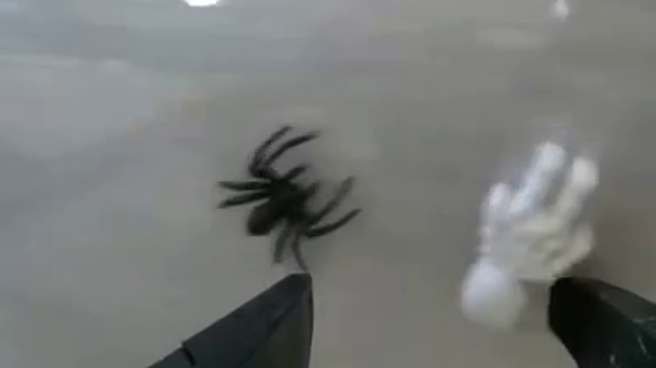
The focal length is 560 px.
**Question:** Moving leftward in the image from the spider at x=283, y=213, is the gripper heading away from or toward the white skeleton at x=535, y=235?
**Answer:** Away from.

**Question:** Reading the scene left to right like a line of text, which comes first, the spider at x=283, y=213 or the white skeleton at x=535, y=235?
**Answer:** The spider.

